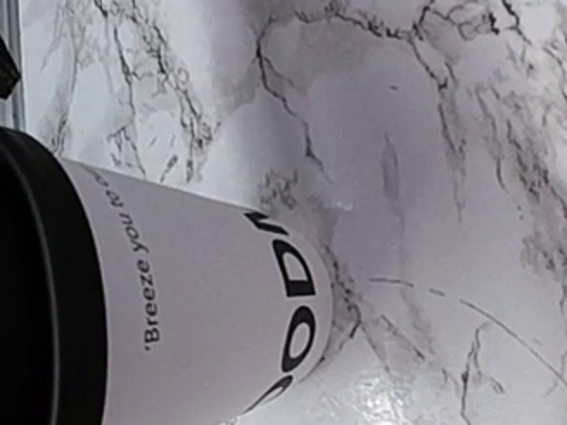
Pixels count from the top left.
Tell me the distance from the camera to pixel (318, 121). Give it in centimeters. Roughly is fine.
=> 20
Tell me the distance from the camera to pixel (431, 140). Give it in centimeters. Roughly is fine.
=> 17
Tell me the distance from the camera to pixel (298, 64). Give it in centimeters. Roughly is fine.
=> 20
Tell me the distance from the camera to pixel (59, 284). Give it in centimeters. Roughly is fine.
=> 9
Tell me the distance from the camera to pixel (222, 280). Give it in centimeters. Roughly is fine.
=> 13
Tell me the distance from the camera to pixel (14, 355). Give it in centimeters. Roughly is fine.
=> 9
Pixel (548, 218): more than 7 cm from the lens or not? Write 1 for yes and 0 for no.
=> 1
